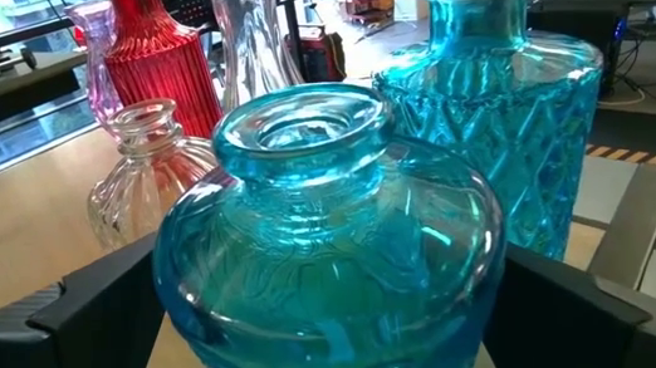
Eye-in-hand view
Compute the distance from the fingertips to the round teal vase. Reply in plain English.
Straight-line range from the fingertips to the round teal vase: 0.037 metres.
